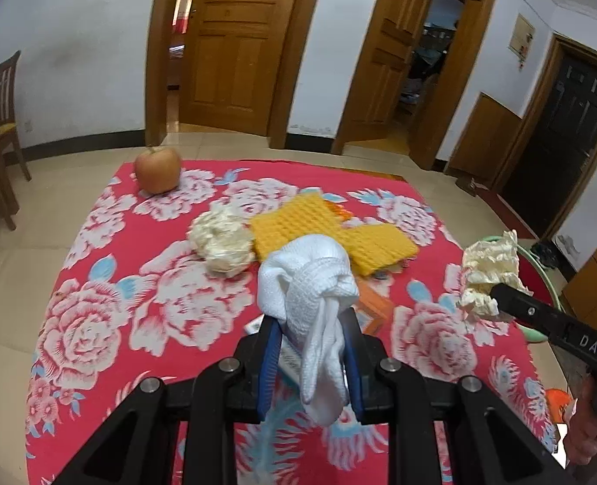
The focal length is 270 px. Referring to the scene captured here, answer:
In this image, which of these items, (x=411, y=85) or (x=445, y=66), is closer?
(x=445, y=66)

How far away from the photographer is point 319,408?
99 mm

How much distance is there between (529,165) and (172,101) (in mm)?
3662

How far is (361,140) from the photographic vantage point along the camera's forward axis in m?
2.303

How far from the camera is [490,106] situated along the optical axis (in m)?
1.692

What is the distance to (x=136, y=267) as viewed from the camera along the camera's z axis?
243mm

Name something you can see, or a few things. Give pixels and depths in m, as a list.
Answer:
- apple [158, 171]: 0.307 m
- white crumpled cloth wad [313, 288]: 0.096 m
- red floral table [112, 262]: 0.238 m

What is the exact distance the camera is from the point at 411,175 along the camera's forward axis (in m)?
1.957

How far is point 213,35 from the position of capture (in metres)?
1.434

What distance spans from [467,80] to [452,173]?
0.938 metres

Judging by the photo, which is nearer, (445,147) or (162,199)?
(162,199)

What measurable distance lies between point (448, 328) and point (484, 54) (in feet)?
7.786

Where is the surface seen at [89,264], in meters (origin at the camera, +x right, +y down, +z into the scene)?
(-0.231, 0.023, 0.229)

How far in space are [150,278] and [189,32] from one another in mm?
2091

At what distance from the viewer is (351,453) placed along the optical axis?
0.152 m

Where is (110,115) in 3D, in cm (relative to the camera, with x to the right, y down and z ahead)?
(-127.7, -84.7, 132.4)

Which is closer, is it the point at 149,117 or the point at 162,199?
the point at 162,199

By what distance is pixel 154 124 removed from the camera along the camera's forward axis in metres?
1.492
